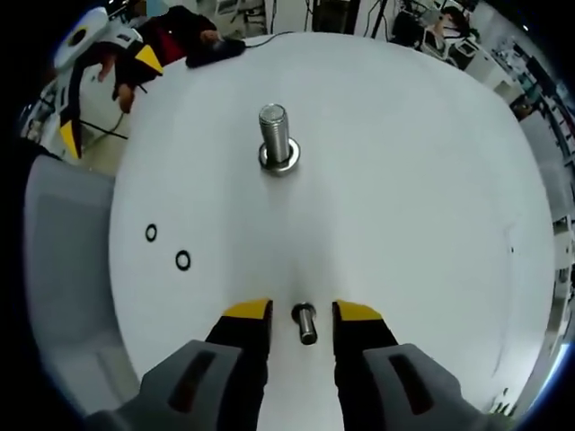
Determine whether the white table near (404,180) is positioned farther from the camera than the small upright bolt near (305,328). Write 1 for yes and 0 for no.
1

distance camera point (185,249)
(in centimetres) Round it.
16

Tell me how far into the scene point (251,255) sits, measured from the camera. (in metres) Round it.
0.15

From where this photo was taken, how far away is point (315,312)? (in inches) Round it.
6

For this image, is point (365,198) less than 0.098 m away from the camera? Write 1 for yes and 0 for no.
0

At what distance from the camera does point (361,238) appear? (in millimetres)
157

